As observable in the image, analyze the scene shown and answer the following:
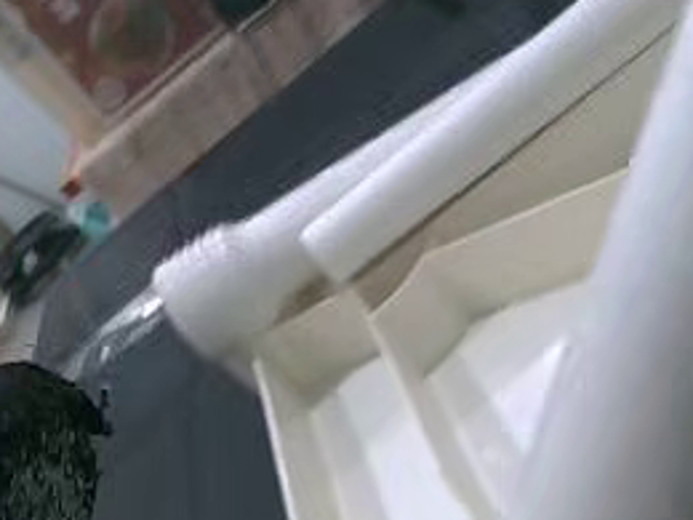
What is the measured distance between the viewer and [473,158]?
1.322ft

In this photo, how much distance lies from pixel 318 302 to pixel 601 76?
142 mm

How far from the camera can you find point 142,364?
2.031 feet

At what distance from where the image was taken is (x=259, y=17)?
3.787 ft

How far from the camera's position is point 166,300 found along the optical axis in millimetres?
448

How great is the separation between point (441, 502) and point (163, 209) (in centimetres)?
50.7

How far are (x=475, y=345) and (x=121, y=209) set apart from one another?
84.7cm

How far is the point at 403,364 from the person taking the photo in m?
0.397

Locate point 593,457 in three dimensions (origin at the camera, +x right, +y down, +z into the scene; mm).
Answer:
(26, 21, 116)

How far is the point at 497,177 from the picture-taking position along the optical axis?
0.407 m

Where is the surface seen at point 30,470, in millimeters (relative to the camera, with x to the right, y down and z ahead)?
(-25, 17, 85)

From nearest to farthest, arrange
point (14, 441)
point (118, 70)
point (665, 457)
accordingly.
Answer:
point (14, 441) < point (665, 457) < point (118, 70)

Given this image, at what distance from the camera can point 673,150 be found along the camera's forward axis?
0.405 ft

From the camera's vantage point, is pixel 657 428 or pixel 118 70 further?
pixel 118 70

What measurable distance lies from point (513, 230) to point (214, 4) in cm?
82.6

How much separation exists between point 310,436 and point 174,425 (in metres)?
0.138

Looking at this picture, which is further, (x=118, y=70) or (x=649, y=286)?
(x=118, y=70)

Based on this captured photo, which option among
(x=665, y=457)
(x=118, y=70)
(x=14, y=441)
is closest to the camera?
(x=14, y=441)

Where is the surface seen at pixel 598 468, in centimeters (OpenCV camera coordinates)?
(2.7, 2.2, 11.5)

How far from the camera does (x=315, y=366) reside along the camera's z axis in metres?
0.446

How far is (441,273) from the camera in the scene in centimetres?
40.8

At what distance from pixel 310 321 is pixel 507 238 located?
95mm
